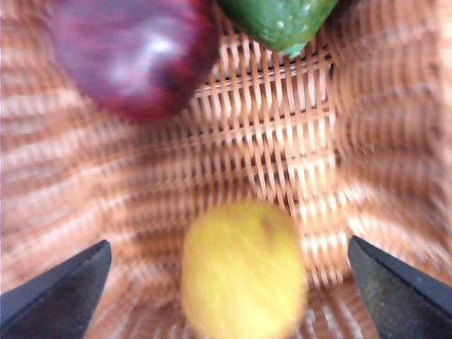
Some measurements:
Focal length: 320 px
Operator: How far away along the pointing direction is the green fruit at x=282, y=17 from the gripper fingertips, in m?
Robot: Approx. 0.018 meters.
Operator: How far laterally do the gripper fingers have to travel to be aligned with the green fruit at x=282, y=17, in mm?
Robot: Should be 17 millimeters to the right.
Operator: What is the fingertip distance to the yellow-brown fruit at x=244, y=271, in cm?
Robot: 1.5 centimeters in a straight line.
